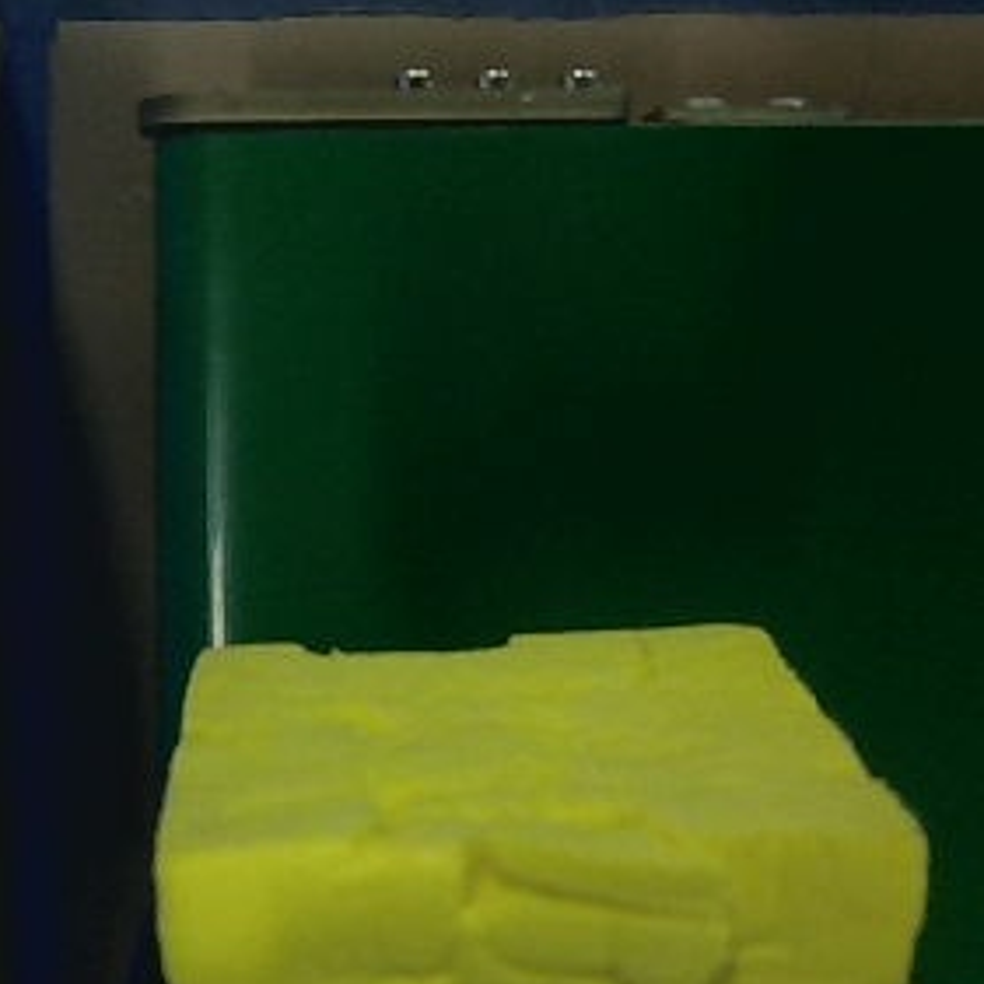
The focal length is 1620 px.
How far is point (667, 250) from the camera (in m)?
0.268
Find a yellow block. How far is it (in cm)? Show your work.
Pixel: (544, 919)
Opposite edges: (162, 938), (915, 938)
Size in pixels = 915 - 162 = 753 px
Real size ~ 5.7 cm
Depth = focal length * real size / size in pixels = 1620 * 5.7 / 753 = 12.3 cm
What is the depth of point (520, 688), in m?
0.150
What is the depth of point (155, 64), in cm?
33.2
